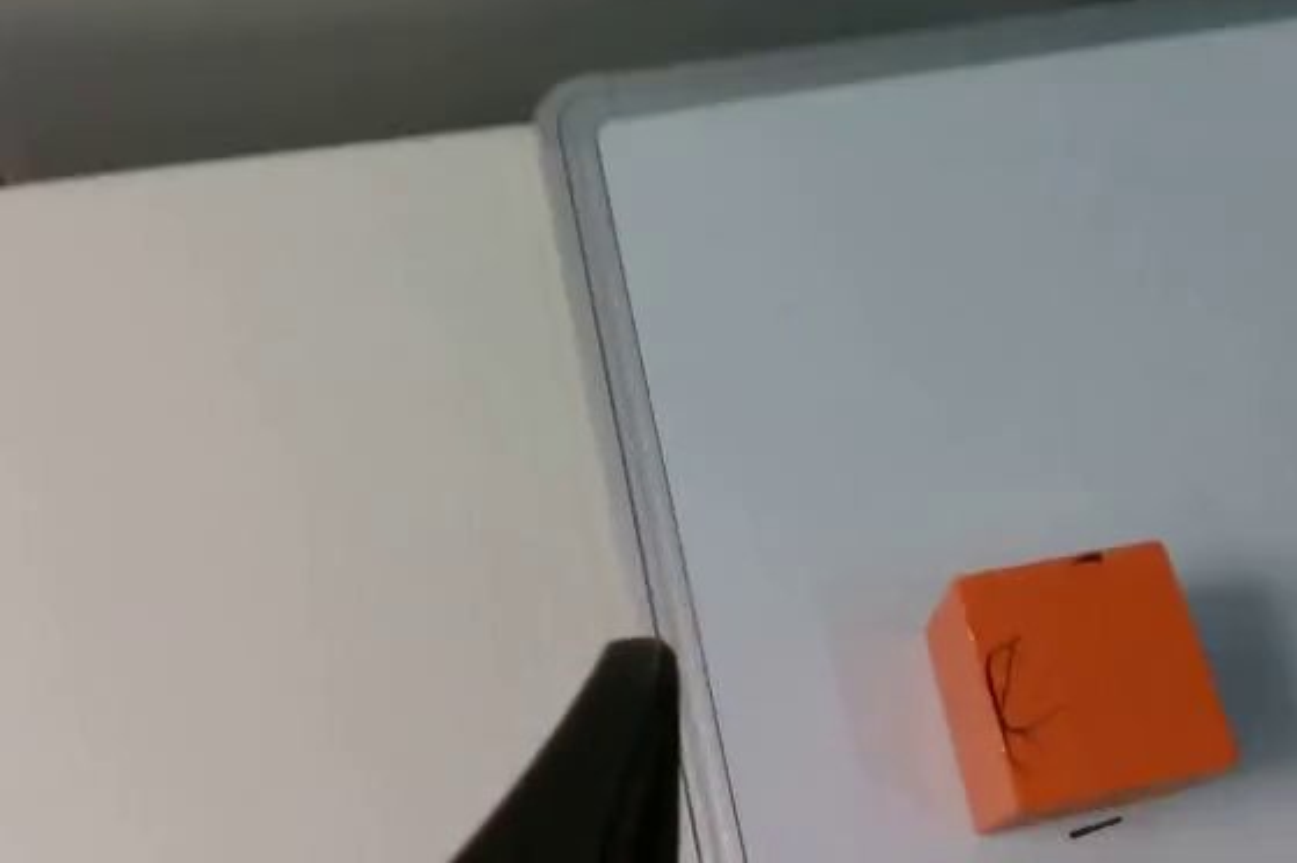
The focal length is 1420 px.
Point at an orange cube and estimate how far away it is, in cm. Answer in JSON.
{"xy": [1084, 685], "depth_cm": 31.7}
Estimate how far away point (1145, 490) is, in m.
0.399
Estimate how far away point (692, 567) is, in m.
0.382
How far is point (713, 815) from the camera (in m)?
0.353
